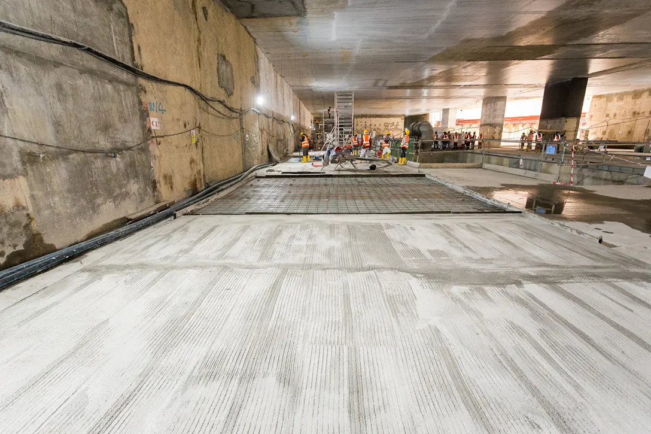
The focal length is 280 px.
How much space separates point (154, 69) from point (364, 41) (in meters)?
6.96

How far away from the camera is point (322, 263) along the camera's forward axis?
2.54 m

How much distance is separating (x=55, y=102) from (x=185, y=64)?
112 inches

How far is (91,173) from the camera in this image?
3.14 metres

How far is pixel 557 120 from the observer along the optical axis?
51.0 feet

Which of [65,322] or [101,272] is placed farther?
[101,272]

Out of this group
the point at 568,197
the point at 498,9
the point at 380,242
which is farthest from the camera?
the point at 498,9

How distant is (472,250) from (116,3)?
500 centimetres

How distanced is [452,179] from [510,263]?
16.9 feet

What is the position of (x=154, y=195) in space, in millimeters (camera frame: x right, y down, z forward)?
(-2561, -323, 4258)

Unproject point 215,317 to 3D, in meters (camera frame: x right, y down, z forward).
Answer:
(-0.71, 0.65, 1.83)

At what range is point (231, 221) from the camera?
380 cm

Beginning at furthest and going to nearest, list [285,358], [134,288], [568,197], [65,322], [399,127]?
[399,127], [568,197], [134,288], [65,322], [285,358]

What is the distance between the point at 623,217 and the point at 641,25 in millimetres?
7574

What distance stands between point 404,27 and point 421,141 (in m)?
6.02

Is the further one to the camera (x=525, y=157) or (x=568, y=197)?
(x=525, y=157)

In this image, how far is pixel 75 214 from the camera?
9.71 ft

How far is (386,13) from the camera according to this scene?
6977 millimetres

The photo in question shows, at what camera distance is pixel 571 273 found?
2.33 metres

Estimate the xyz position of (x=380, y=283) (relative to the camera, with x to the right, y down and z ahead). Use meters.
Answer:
(0.43, 0.51, 2.20)

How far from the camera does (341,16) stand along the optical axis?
23.5 feet

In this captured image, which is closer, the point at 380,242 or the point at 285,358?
the point at 285,358

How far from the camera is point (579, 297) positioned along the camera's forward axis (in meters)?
1.99
